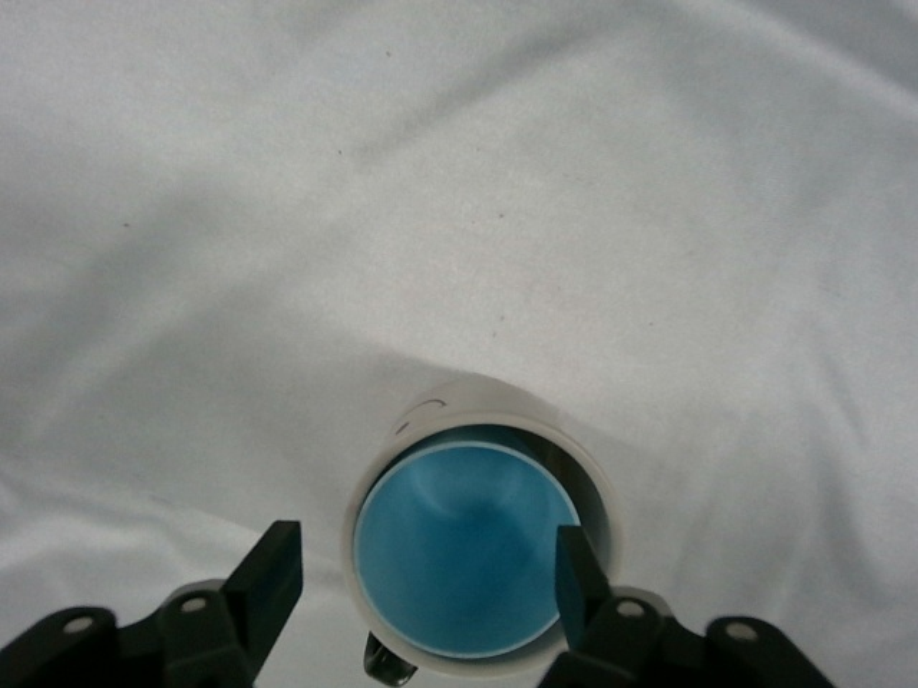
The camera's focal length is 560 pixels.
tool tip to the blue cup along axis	8.4 cm
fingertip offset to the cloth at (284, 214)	left by 6.9 cm, up by 11.5 cm, forward by 9.3 cm
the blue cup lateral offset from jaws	right by 1.0 cm
